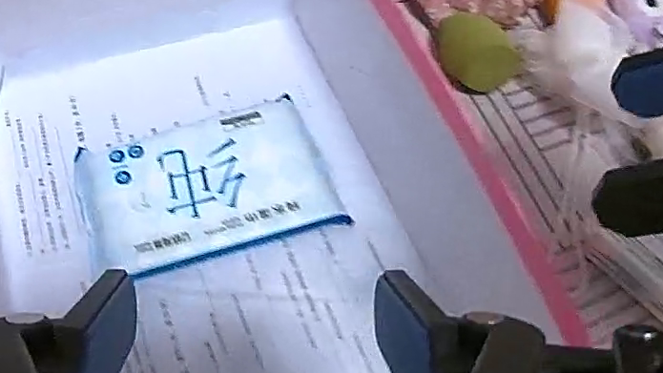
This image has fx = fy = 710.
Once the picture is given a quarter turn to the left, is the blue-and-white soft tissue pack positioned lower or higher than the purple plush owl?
lower

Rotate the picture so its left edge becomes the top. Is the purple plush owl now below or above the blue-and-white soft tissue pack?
below

